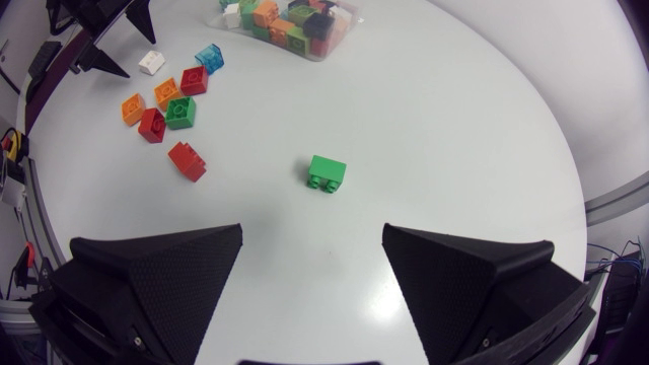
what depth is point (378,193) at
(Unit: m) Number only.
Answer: 0.24
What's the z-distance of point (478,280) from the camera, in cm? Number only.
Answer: 4
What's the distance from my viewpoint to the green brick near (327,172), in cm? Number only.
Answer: 21
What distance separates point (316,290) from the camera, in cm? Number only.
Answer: 20
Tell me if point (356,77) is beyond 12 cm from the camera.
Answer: yes
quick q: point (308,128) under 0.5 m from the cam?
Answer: yes
